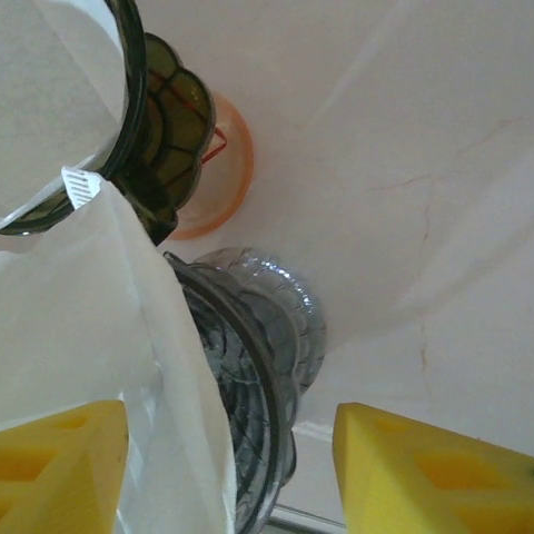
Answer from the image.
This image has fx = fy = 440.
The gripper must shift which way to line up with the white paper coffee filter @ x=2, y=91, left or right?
left

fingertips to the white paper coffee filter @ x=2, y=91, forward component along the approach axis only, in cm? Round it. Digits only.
13

